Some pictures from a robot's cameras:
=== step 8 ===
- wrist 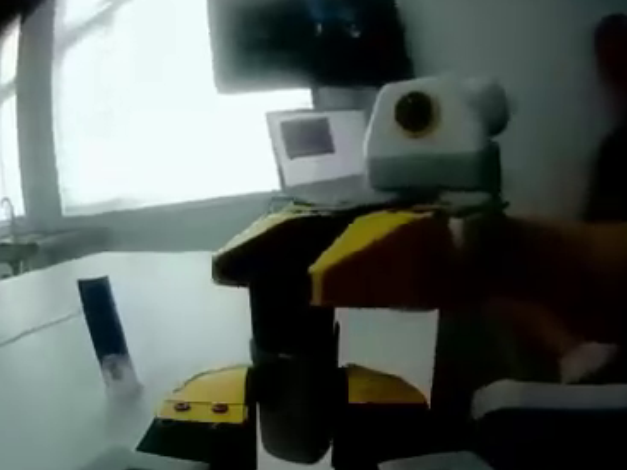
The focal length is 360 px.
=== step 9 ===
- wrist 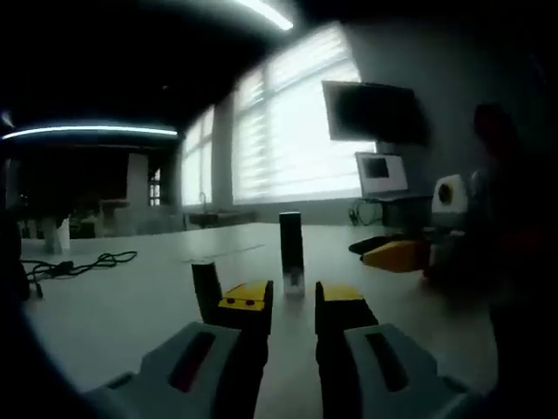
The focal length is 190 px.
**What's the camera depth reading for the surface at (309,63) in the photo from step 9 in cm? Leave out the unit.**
143.5

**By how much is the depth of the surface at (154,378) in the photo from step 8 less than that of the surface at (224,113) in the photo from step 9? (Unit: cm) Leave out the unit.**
209.7

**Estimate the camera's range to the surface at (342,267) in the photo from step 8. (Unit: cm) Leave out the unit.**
9.0

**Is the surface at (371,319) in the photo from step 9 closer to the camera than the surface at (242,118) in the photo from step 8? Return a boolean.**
true

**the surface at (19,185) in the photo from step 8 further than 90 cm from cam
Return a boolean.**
true

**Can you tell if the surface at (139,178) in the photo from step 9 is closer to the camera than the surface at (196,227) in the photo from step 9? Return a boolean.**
false

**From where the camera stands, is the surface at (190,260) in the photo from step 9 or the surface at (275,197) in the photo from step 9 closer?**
surface at (190,260) in the photo from step 9

